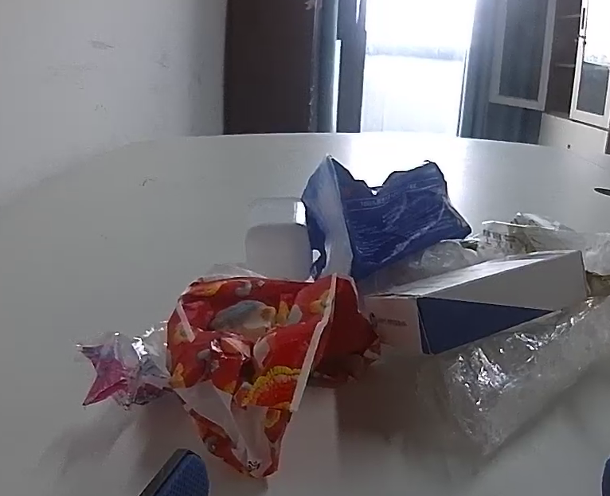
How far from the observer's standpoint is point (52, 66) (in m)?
0.91

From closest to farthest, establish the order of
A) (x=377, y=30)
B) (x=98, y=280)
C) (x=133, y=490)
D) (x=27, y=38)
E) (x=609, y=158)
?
1. (x=133, y=490)
2. (x=98, y=280)
3. (x=27, y=38)
4. (x=609, y=158)
5. (x=377, y=30)

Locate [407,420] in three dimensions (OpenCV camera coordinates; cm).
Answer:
(5.6, 9.7, 25.8)

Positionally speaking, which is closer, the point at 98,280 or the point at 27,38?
the point at 98,280

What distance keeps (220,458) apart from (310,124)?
8.361 feet

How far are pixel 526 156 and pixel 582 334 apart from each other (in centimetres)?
91.5

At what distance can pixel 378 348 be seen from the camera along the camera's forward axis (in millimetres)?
293

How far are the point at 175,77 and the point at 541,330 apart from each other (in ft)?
5.80

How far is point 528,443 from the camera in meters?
0.23

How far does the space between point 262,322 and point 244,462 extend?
8.1cm

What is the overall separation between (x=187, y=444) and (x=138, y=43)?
4.641ft

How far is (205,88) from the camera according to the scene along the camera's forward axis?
2.20m

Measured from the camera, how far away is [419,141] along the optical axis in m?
1.16

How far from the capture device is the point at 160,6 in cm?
148.7

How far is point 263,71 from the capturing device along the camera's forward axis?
98.18 inches

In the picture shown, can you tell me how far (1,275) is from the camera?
19.30 inches

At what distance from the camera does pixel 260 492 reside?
21.5 centimetres

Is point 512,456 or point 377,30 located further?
point 377,30

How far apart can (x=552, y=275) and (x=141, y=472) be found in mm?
254

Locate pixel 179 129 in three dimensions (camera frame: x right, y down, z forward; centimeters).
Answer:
(-50.6, -47.4, 186.7)

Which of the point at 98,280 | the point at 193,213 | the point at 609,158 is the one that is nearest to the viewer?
the point at 98,280

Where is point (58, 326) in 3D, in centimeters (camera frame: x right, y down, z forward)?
(-21.2, 5.8, 37.6)

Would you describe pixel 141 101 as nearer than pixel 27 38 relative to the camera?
No
